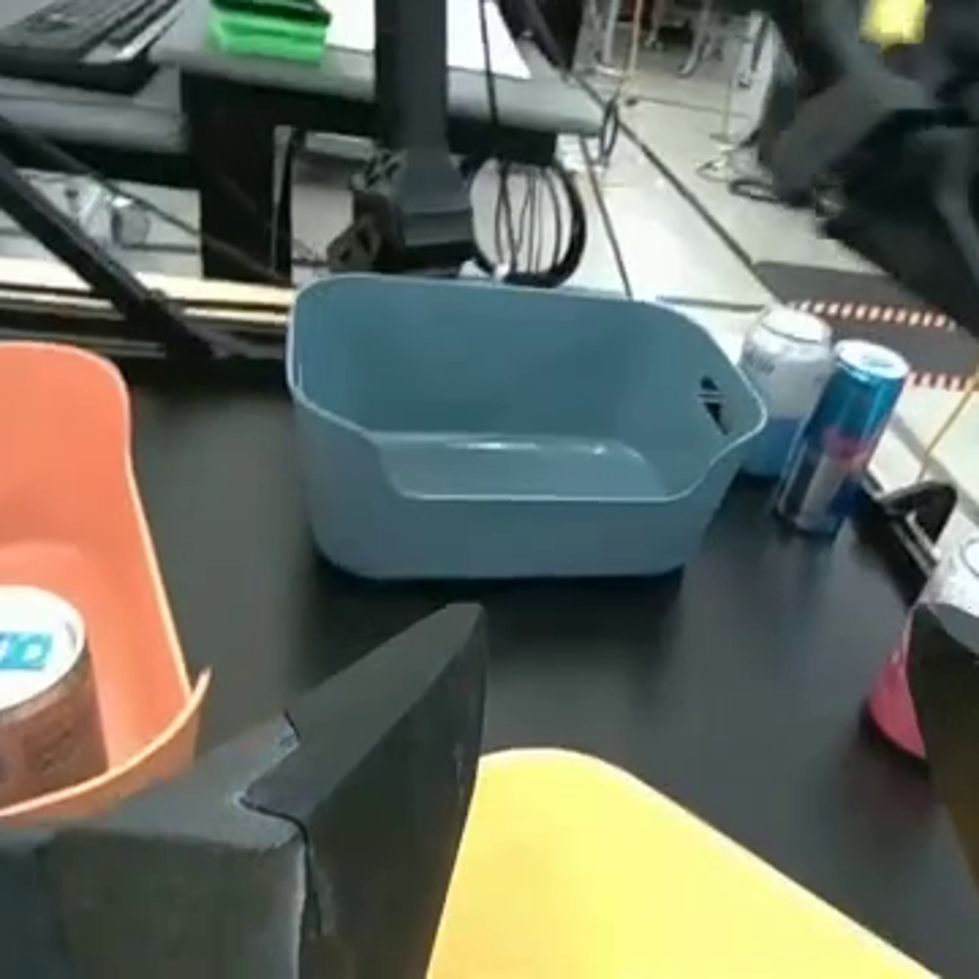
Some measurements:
Determine the physical width of the blue bin. 28 cm, roughly.
What distance separates the silver can seen at <784, 354> from the camera? Around 64 cm.
distance from camera to the blue can seen at <849, 431>? Somewhere near 62 cm.
